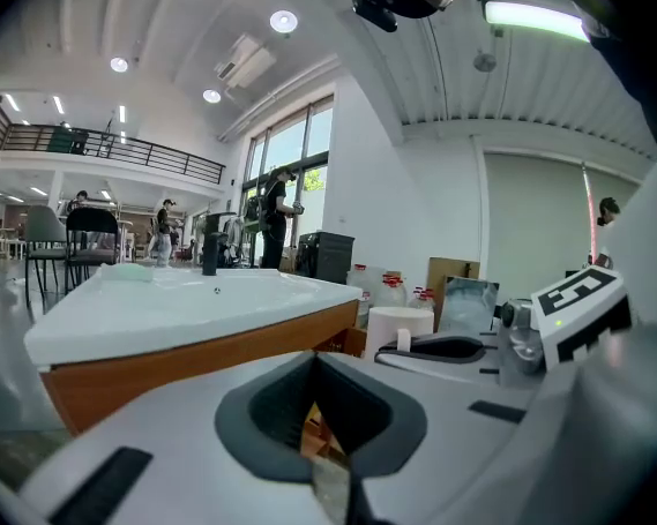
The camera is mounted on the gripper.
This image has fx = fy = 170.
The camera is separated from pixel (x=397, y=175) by 225.8 centimetres.
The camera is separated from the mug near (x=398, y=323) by 16.3 centimetres.
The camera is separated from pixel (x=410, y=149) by 213.7 centimetres.
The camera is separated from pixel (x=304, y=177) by 362.7 centimetres.
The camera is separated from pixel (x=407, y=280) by 218.4 centimetres.
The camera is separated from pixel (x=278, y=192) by 172.6 centimetres.
